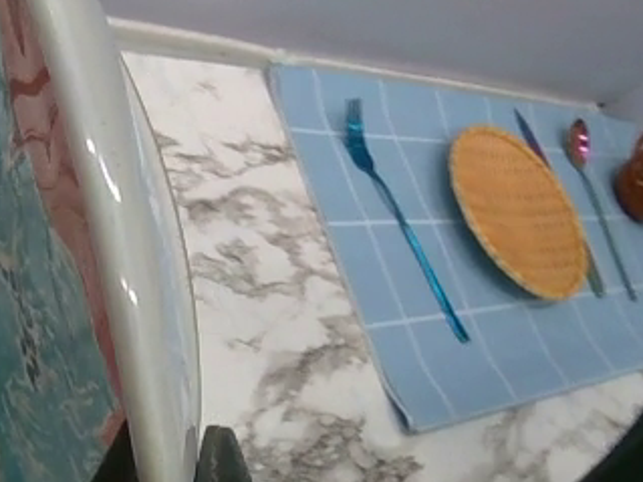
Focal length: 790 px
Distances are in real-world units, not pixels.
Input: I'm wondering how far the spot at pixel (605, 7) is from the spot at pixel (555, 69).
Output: 101 millimeters
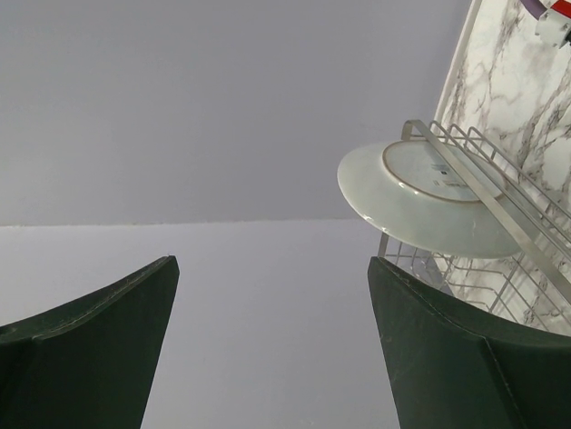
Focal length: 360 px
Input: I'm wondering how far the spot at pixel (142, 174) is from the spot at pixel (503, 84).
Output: 592 millimeters
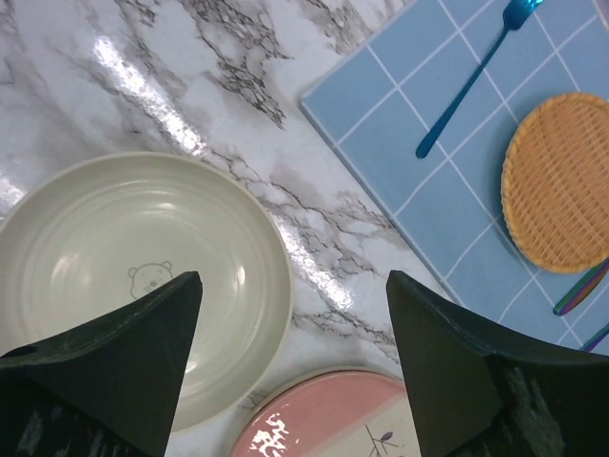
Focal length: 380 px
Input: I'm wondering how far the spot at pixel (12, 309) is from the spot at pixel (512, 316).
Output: 435 millimeters
